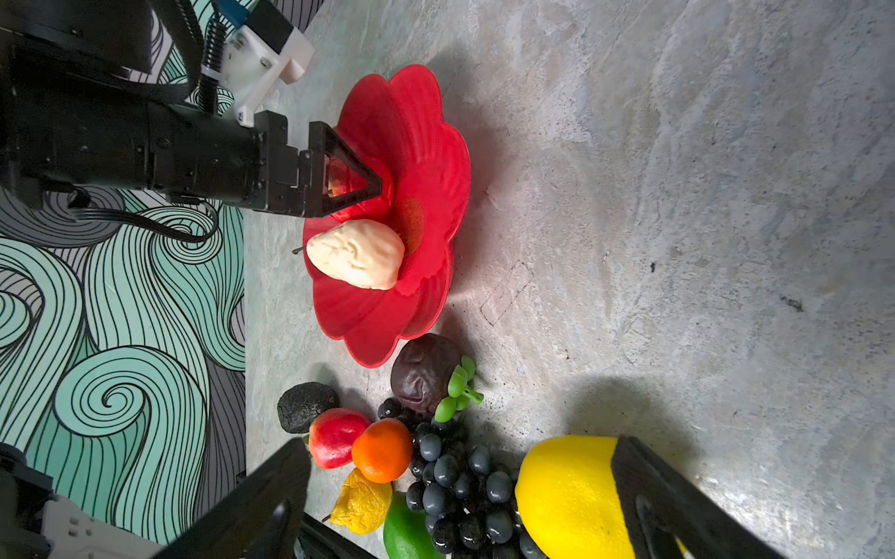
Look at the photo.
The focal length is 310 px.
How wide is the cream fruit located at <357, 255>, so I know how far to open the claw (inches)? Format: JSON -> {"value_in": 2.3}
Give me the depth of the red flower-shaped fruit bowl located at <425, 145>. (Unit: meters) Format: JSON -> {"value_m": 0.304}
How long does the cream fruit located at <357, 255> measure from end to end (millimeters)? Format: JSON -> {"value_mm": 84}
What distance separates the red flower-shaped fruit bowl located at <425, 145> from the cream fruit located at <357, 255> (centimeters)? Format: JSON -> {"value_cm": 11.8}
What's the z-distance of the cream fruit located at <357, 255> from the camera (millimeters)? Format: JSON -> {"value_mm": 286}
